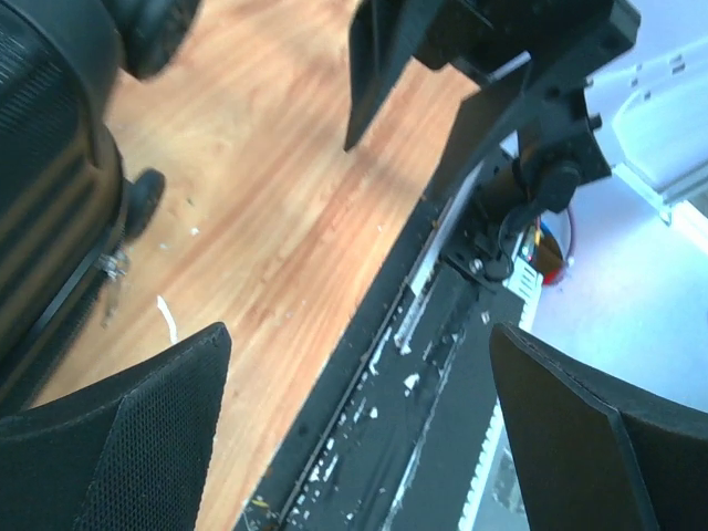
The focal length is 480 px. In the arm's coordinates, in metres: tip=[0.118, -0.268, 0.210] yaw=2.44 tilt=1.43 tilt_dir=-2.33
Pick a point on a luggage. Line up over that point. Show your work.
Luggage: pixel (14, 205)
Where the gripper would land: (229, 444)
Error right in the picture ~ -0.101 m
Error up in the picture ~ 0.018 m
Picture right, in the arm's axes = (cos(yaw), sin(yaw)) = (cos(2.44), sin(2.44)) = (-0.764, 0.645)
Picture up, in the arm's axes = (-sin(yaw), cos(yaw)) = (-0.645, -0.764)
Move = error right * picture right + error up * picture up = -0.101 * (-0.764, 0.645) + 0.018 * (-0.645, -0.764) = (0.066, -0.079) m
Target = tip + move = (0.118, -0.268) + (0.066, -0.079) = (0.184, -0.347) m
Distance to move = sqrt(0.066**2 + (-0.079)**2) = 0.103 m
Lined up before the move (within 0.02 m)? 0.103 >= 0.02, so no
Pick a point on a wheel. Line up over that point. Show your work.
Wheel: pixel (148, 187)
Where the gripper would land: (229, 444)
Error right in the picture ~ -0.086 m
Error up in the picture ~ 0.138 m
Picture right, in the arm's axes = (cos(yaw), sin(yaw)) = (cos(2.44), sin(2.44)) = (-0.764, 0.645)
Picture up, in the arm's axes = (-sin(yaw), cos(yaw)) = (-0.645, -0.764)
Move = error right * picture right + error up * picture up = -0.086 * (-0.764, 0.645) + 0.138 * (-0.645, -0.764) = (-0.023, -0.161) m
Target = tip + move = (0.118, -0.268) + (-0.023, -0.161) = (0.095, -0.429) m
Distance to move = sqrt((-0.023)**2 + (-0.161)**2) = 0.163 m
Lined up before the move (within 0.02 m)? 0.163 >= 0.02, so no
